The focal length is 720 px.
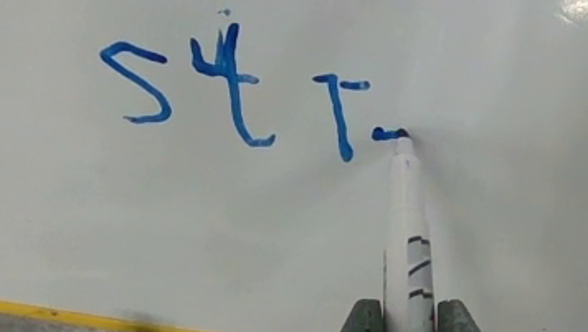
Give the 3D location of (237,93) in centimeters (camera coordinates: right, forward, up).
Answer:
(-1.3, 18.6, 1.8)

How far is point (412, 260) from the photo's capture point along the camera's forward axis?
0.142 meters

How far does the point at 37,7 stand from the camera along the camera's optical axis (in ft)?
0.598

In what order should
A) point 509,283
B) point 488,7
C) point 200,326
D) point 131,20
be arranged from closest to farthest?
point 488,7, point 131,20, point 509,283, point 200,326

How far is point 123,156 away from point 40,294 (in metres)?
0.077

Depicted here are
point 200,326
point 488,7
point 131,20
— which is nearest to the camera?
point 488,7

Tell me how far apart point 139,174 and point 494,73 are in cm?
10.3

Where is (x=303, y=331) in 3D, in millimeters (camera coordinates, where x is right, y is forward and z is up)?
(4, 242, -56)

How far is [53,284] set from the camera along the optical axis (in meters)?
0.250

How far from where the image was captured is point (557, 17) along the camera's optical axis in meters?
0.153

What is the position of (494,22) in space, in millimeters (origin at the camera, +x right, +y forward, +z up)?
(45, 157, 32)

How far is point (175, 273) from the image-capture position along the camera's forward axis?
9.24 inches

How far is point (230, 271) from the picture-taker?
22.9 cm

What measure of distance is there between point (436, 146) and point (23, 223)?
130 mm

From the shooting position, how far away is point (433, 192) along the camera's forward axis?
0.192 m

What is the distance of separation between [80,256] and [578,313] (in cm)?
15.8

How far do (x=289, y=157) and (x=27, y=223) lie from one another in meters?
0.089

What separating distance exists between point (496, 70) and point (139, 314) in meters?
0.151

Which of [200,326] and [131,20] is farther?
[200,326]

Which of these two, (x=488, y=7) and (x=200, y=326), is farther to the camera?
(x=200, y=326)

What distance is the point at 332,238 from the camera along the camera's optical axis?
21.1 centimetres

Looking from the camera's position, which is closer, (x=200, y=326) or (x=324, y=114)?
(x=324, y=114)

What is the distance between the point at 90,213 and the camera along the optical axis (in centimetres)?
22.4
